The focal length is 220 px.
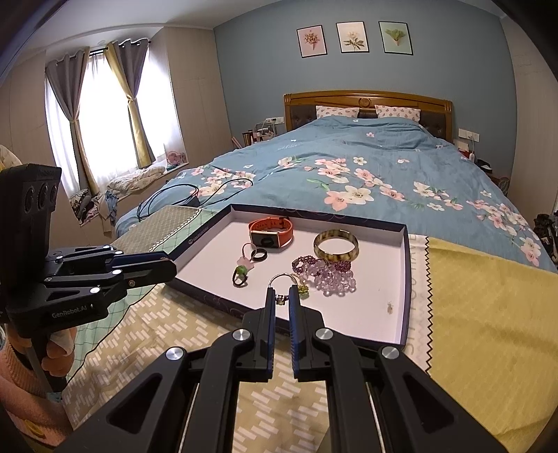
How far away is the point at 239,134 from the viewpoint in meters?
2.686

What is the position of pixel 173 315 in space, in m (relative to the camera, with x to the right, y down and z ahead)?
(-0.128, 0.089, 0.223)

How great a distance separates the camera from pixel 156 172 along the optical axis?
1979mm

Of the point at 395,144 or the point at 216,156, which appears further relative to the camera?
the point at 216,156

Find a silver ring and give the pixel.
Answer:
(282, 279)

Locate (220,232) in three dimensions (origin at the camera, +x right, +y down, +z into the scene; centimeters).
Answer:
(-10.4, -1.6, 36.2)

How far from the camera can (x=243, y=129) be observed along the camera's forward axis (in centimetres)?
259.4

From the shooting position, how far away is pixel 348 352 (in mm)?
68

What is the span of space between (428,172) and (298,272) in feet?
2.945

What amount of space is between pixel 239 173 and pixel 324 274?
883 millimetres

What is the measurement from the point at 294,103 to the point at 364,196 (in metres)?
2.020

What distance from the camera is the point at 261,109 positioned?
2306 millimetres

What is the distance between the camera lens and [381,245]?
0.916ft

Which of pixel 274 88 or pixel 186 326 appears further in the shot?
pixel 274 88

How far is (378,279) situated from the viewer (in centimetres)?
23.0

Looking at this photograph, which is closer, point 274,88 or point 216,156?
point 274,88

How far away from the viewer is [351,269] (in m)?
0.251

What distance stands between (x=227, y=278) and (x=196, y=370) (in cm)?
20.5
